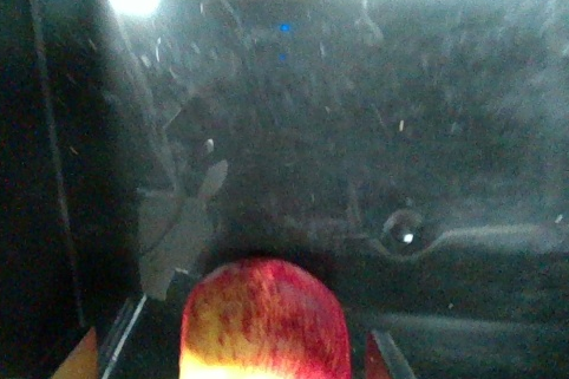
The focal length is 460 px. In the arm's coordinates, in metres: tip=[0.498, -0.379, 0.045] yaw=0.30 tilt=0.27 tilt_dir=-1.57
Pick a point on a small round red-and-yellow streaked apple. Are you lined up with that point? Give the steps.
Small round red-and-yellow streaked apple: at (265, 346)
Where the gripper would land: (231, 354)
Error right in the picture ≈ 0.014 m
Error up in the picture ≈ 0.014 m
Picture right, in the arm's axes = (cos(yaw), sin(yaw)) = (cos(0.30), sin(0.30)) = (0.955, 0.296)
Picture up, in the arm's axes = (-sin(yaw), cos(yaw)) = (-0.296, 0.955)
Move = error right · picture right + error up · picture up = 0.014 · (0.955, 0.296) + 0.014 · (-0.296, 0.955) = (0.009, 0.018) m
New position = tip + move = (0.498, -0.379) + (0.009, 0.018) = (0.507, -0.361) m
Length of the move = √(0.009² + 0.018²) = 0.02012 m
Lined up (within 0.02 m)? 0.02012 ≥ 0.02, so no
